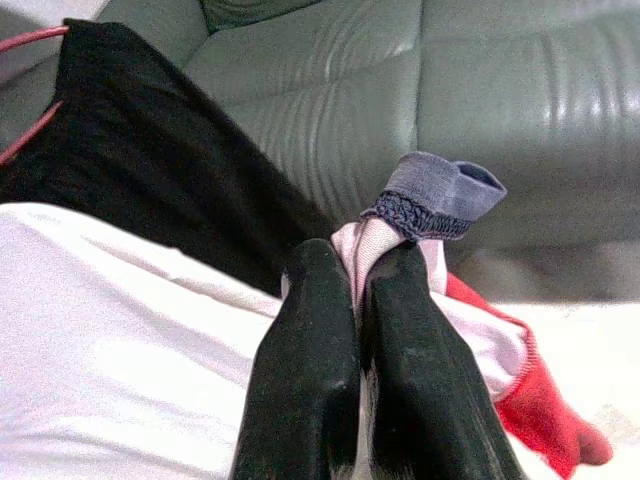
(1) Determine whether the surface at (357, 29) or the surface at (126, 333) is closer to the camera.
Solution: The surface at (126, 333).
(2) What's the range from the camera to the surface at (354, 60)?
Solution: Approximately 65.1 centimeters.
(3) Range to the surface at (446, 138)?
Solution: Approximately 51.2 centimeters.
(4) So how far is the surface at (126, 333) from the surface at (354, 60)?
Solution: Approximately 52.4 centimeters.
